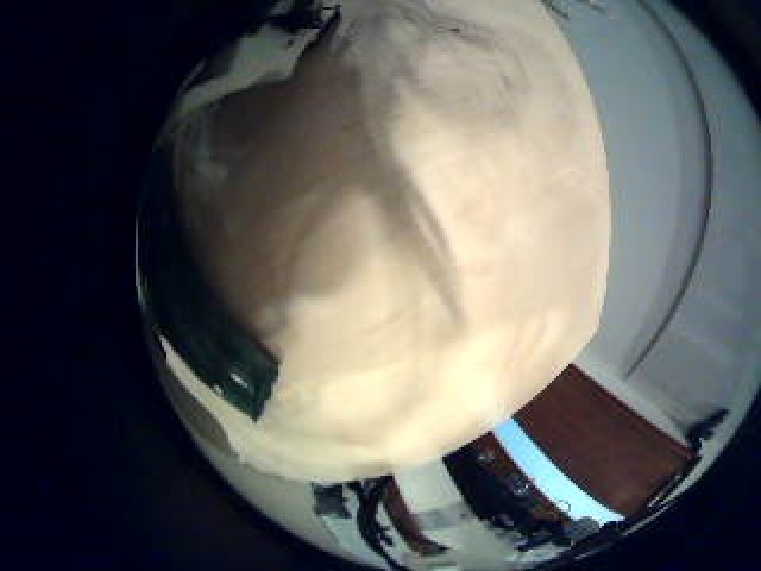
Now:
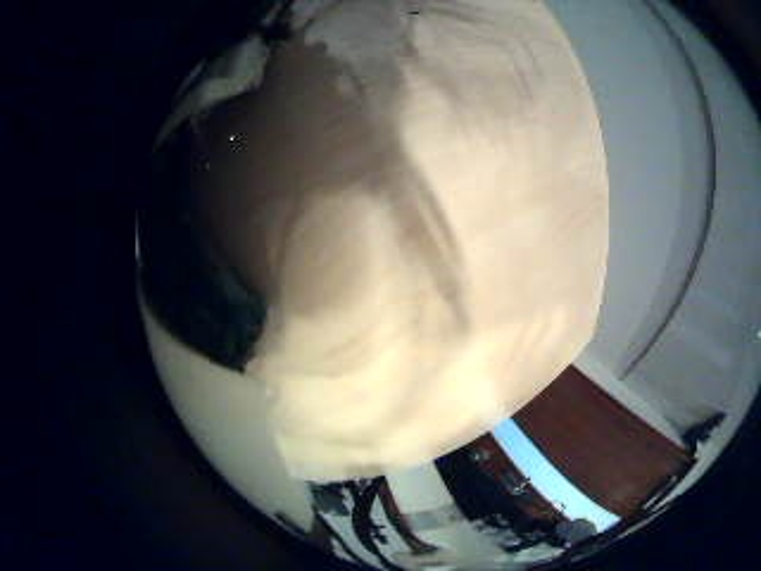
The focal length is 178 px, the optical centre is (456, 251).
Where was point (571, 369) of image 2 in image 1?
[572, 369]
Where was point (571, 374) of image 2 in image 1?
[572, 374]
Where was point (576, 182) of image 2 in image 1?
[578, 178]
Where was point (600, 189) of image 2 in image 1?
[599, 186]
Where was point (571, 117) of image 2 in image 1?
[574, 124]
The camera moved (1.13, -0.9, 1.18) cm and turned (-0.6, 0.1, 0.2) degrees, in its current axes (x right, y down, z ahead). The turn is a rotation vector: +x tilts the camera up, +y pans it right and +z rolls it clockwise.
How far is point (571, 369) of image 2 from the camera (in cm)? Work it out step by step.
Match in image 1: (572, 369)
Lens distortion: too large to triangulate
Depth: about 99.6 cm
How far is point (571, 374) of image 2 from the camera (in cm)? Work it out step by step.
Match in image 1: (572, 374)
Lens distortion: too large to triangulate
Depth: about 97.4 cm
